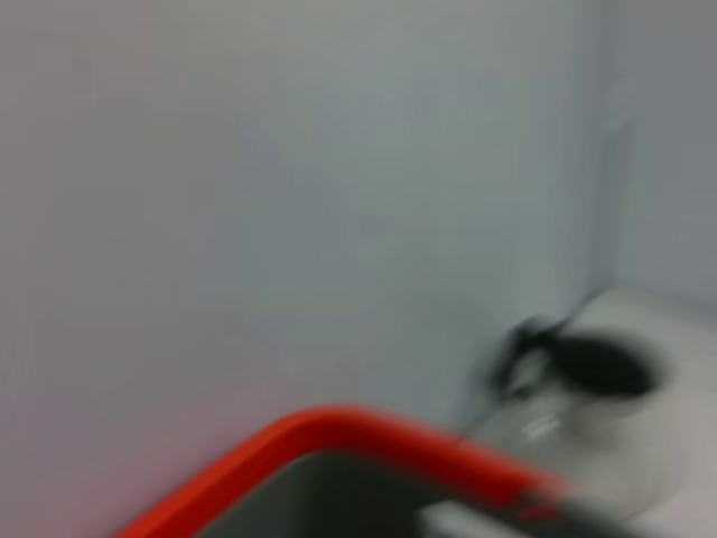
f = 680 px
What depth does the camera see the red-rimmed container at (337, 432) at in centimetres? Answer: 35.3
Estimate the distance from the camera to point (247, 398). Measure in centimetres. Answer: 37.0
The dark lid at (583, 381) — depth in centimetres? Answer: 52.3
What distance separates point (613, 295) from the camera in centimetres? Answer: 82.8
